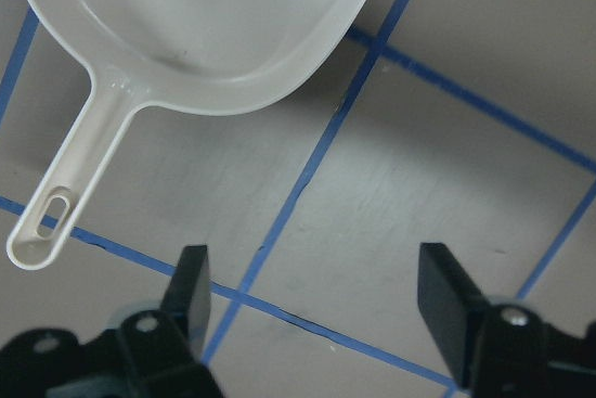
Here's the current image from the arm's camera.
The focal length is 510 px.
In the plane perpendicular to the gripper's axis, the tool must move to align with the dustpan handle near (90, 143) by 5.3 in left and 0.0 in up.
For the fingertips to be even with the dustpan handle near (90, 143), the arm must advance 6.3 in.
